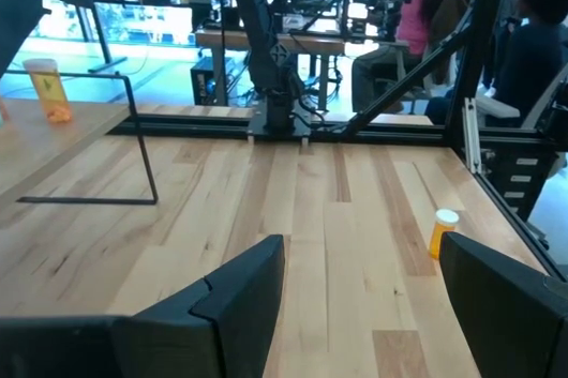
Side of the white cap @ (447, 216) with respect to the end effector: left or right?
From the hand's current position, the white cap @ (447, 216) is to the right.
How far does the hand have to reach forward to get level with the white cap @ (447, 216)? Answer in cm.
The axial distance from the jaws to the white cap @ (447, 216) is 28 centimetres.
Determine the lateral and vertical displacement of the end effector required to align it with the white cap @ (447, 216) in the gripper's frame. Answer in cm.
In the gripper frame, pointing the fingers straight at the white cap @ (447, 216) calls for a shift of 13 centimetres right and 12 centimetres down.
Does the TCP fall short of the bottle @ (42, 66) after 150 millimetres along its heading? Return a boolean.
True
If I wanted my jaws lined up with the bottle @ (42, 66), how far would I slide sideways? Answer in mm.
Lining my fingers up with the bottle @ (42, 66) takes a sideways move of 290 millimetres left.
